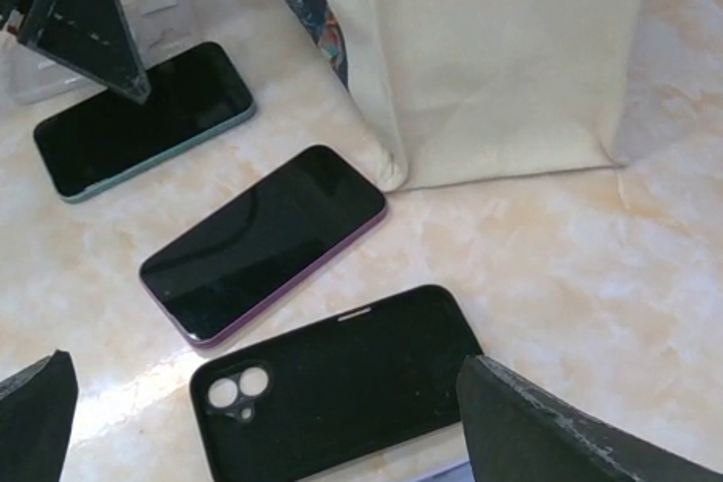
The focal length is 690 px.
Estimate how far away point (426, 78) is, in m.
0.378
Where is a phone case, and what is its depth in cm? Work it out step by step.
Pixel: (334, 392)
Opposite edges: (202, 439), (475, 340)
Size in pixels = √((475 - 202)² + (439 - 340)²) = 290 px
Actual size ≈ 15.3 cm
Distance from the camera = focal length × actual size / size in pixels = 690 × 15.3 / 290 = 36.4 cm
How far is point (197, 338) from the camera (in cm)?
38.4
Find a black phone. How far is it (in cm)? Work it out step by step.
Pixel: (218, 274)
Opposite edges: (167, 313), (356, 171)
Size in pixels = √((356 - 167)² + (313 - 171)²) = 236 px
Actual size ≈ 14.5 cm
Distance from the camera = focal length × actual size / size in pixels = 690 × 14.5 / 236 = 42.4 cm
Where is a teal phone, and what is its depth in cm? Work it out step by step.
Pixel: (105, 139)
Opposite edges: (48, 168), (239, 74)
Size in pixels = √((239 - 48)² + (168 - 74)²) = 213 px
Actual size ≈ 14.7 cm
Distance from the camera = focal length × actual size / size in pixels = 690 × 14.7 / 213 = 47.6 cm
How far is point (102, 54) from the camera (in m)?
0.418
